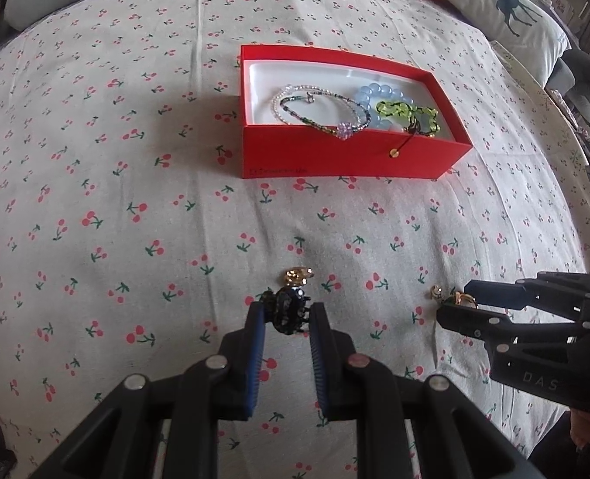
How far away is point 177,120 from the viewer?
187 mm

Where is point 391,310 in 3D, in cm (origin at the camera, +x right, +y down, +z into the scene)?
(6.6, 4.8, 16.9)

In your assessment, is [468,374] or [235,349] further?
[468,374]

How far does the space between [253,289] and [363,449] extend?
12.0 cm

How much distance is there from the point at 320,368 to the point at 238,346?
0.03 m

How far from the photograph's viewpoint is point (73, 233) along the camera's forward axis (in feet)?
0.46

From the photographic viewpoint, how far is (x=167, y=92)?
7.64 inches

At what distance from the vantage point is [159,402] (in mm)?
60

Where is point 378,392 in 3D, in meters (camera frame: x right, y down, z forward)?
(0.023, 0.042, 0.063)

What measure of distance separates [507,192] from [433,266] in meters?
0.17

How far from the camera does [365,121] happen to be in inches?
6.88

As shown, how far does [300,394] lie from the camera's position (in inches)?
5.45

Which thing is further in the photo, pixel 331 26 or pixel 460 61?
pixel 460 61

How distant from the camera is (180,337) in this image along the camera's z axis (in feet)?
0.45

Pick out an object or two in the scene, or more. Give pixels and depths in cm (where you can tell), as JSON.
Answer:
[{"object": "black beaded ring", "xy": [288, 310]}, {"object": "red box", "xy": [353, 161], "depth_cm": 18.5}]

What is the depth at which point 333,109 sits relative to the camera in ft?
0.59

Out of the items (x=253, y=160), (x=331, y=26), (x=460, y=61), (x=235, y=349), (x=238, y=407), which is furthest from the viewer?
(x=460, y=61)

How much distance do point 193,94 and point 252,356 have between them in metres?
0.22
